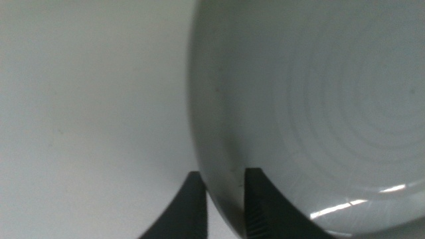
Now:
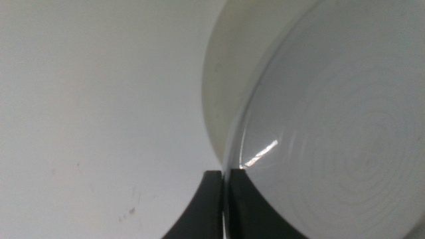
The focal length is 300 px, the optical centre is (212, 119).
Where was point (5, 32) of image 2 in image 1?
out of view
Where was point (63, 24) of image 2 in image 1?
out of view
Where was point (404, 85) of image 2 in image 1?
out of view
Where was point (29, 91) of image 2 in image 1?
out of view
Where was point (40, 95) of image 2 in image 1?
out of view
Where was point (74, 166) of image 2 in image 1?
out of view
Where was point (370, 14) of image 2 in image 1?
out of view
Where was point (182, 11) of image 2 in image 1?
out of view
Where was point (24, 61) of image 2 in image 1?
out of view
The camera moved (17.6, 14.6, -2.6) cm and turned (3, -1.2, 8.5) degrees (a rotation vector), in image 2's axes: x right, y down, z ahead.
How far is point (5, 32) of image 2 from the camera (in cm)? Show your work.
Match in image 1: out of view, so can't triangulate
Depth ~ 17.8 cm
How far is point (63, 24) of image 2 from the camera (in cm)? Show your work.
Match in image 1: out of view, so can't triangulate
Depth ~ 18.3 cm
